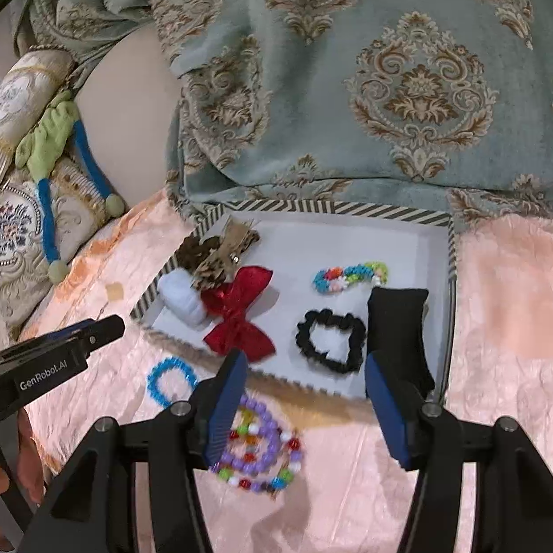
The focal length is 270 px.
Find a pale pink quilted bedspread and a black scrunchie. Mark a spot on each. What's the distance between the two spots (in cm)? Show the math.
Pale pink quilted bedspread: pixel (333, 510), depth ≈ 14.2 cm
Black scrunchie: pixel (324, 318), depth ≈ 25.1 cm
Offset in the image plane ≈ 12.8 cm
Depth offset = 25.1 - 14.2 = 10.9 cm
Total distance = √(offset in the image plane² + depth offset²) = √(12.8² + 10.9²) = 16.8 cm
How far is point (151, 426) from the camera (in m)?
0.067
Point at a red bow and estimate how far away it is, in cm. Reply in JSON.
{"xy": [230, 300], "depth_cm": 26.7}
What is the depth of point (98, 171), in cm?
61.6
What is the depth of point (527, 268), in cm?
24.1
